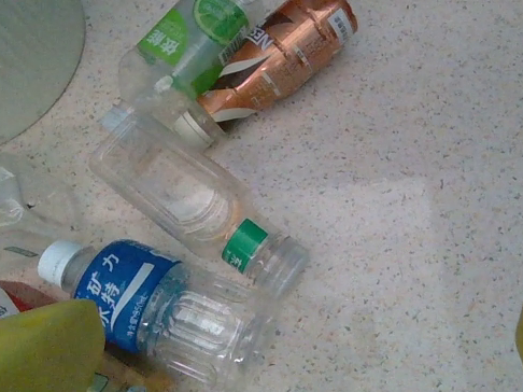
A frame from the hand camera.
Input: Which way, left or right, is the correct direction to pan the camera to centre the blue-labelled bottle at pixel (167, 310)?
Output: Left.
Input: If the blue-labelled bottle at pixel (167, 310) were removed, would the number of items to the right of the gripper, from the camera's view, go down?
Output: No.
